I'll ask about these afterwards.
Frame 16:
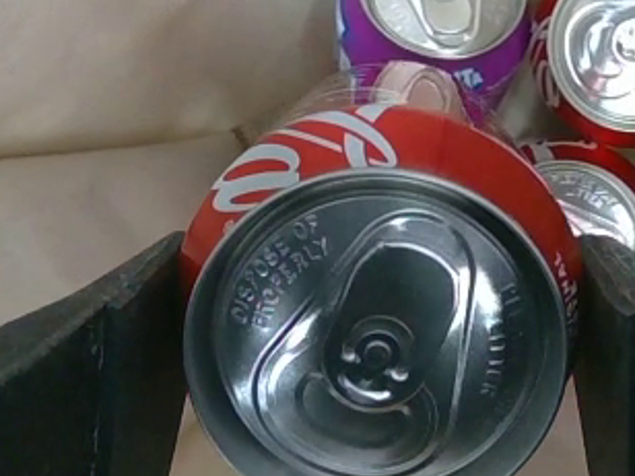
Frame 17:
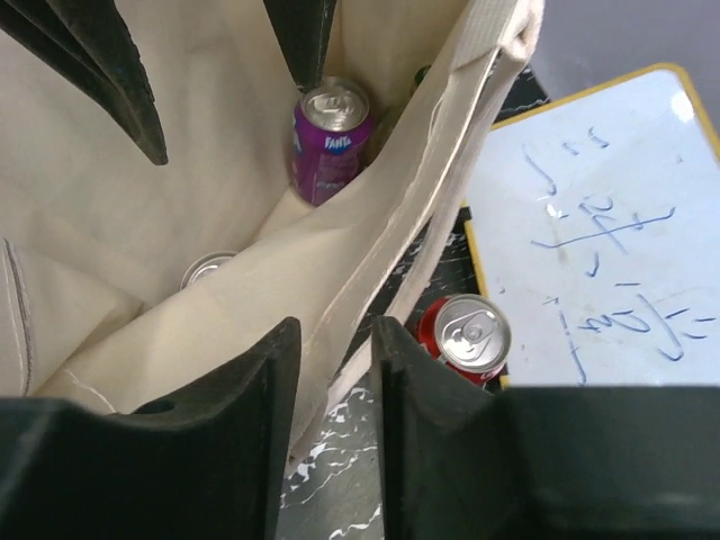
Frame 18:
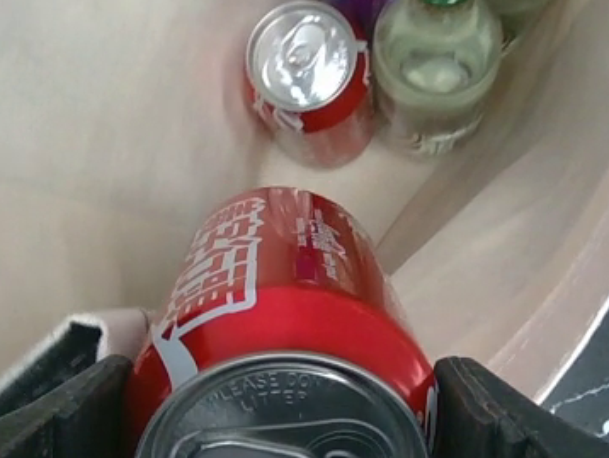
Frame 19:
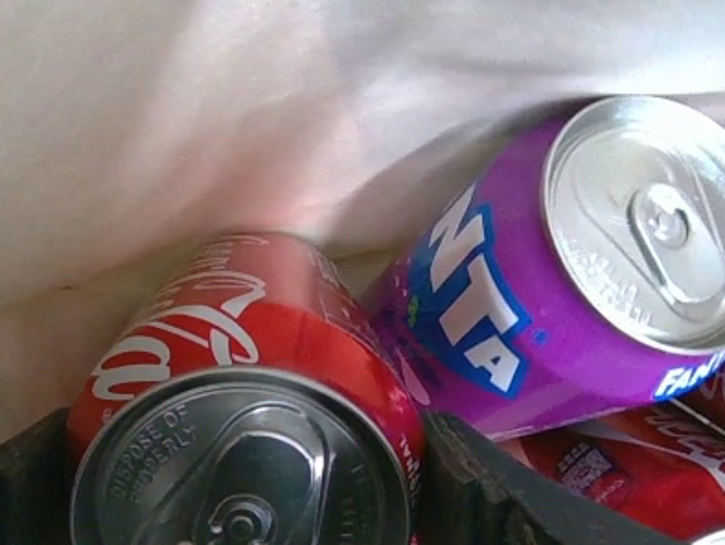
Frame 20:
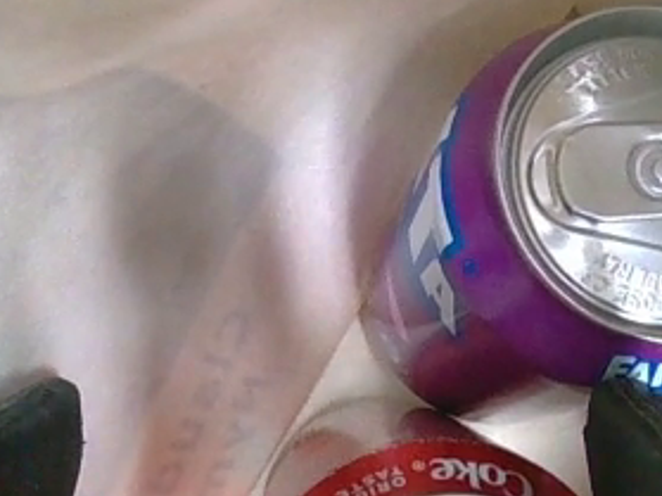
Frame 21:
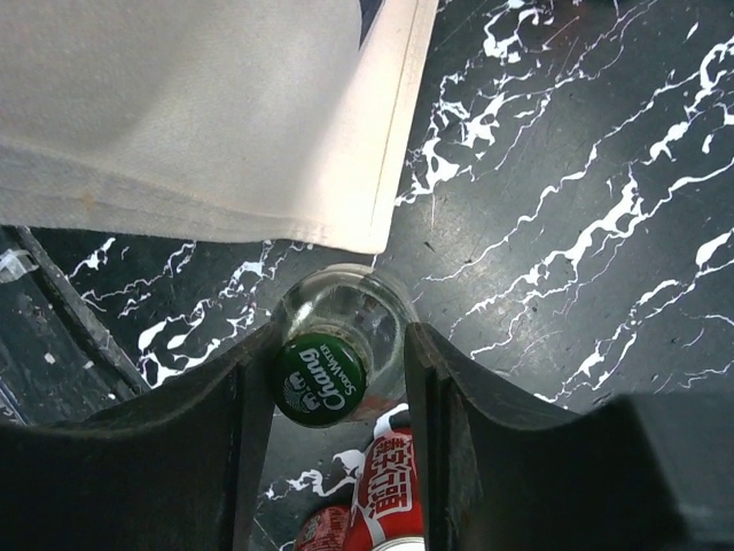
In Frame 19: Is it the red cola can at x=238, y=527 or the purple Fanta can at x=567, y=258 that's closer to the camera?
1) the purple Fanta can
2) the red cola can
2)
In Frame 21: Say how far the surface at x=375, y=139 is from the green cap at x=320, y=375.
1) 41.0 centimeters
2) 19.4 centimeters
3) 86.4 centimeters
2)
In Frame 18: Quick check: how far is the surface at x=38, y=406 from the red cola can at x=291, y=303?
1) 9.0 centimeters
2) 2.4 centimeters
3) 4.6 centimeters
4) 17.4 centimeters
3)
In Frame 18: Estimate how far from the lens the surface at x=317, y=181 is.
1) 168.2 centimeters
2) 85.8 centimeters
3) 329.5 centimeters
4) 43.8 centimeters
4)
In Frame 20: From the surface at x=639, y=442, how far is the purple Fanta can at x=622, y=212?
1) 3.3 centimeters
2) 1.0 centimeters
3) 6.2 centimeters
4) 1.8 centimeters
1)
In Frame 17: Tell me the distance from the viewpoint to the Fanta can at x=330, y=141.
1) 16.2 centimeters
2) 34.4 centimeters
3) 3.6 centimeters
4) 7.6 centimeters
2)
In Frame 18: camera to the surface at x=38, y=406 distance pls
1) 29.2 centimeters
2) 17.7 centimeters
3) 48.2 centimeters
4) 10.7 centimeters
4)
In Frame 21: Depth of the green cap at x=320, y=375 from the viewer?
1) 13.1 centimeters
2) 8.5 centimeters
1)
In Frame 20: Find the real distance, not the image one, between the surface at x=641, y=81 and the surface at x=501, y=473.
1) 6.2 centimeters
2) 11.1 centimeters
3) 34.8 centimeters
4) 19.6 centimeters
1)
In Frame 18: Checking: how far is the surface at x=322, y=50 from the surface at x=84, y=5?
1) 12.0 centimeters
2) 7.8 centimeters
1)
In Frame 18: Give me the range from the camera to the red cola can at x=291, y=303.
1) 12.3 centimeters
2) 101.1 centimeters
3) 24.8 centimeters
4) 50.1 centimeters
1)
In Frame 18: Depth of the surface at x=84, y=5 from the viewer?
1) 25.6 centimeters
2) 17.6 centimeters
1)
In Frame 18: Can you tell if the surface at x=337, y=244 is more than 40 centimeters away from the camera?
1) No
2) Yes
1)
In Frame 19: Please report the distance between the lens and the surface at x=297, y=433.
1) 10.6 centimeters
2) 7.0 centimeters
1)
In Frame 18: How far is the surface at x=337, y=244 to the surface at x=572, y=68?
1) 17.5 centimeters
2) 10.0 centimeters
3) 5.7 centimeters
1)
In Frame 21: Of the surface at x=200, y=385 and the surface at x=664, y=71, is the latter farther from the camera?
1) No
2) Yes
2)
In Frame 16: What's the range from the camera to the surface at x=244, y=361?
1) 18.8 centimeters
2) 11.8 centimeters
2)
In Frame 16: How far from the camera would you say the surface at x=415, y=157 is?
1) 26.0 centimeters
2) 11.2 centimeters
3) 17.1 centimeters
2)
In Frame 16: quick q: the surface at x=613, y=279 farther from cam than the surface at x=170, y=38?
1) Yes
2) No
2)
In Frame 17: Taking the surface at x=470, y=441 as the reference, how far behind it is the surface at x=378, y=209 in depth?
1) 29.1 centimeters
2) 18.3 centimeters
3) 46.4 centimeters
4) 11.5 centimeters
2)
